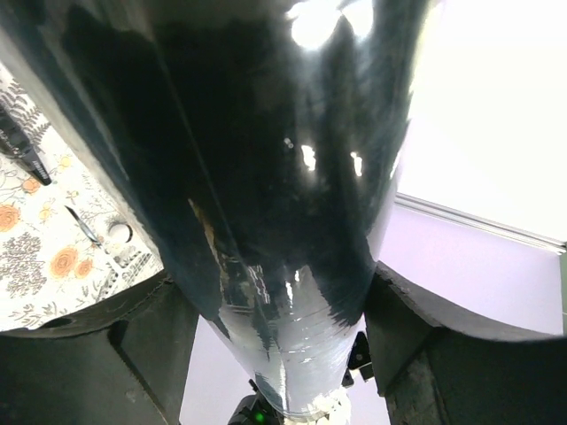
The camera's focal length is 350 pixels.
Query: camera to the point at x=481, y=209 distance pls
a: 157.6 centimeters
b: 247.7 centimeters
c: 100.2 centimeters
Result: c
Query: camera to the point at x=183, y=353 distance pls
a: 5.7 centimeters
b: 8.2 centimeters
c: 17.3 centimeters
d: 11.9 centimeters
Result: d
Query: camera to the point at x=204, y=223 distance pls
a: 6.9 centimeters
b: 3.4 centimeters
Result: a
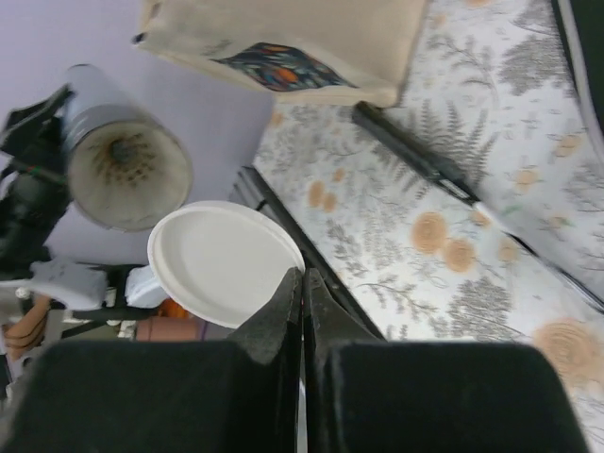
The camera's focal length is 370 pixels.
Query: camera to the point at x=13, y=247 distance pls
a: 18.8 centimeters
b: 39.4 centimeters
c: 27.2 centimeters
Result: b
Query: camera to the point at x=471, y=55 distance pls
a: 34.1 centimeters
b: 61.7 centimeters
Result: a
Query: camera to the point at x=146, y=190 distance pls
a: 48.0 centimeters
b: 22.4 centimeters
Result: b
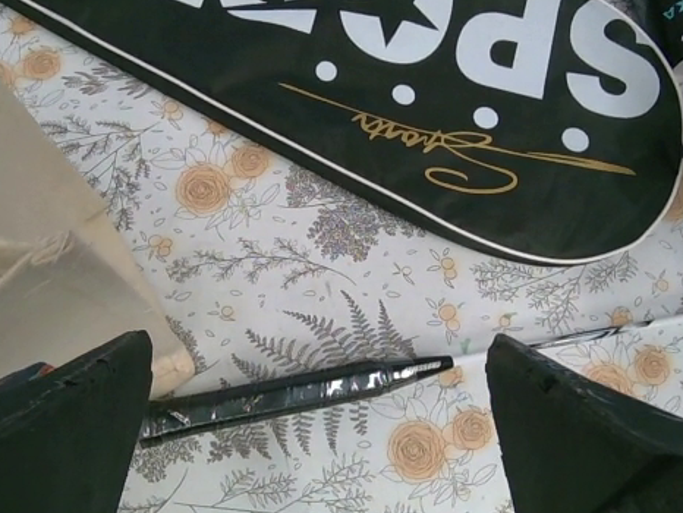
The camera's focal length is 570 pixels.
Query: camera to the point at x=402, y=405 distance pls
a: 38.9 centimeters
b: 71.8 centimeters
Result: a
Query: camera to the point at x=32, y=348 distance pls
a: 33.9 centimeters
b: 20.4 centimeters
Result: b
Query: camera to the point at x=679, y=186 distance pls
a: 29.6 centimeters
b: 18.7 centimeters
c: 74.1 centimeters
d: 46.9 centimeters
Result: d
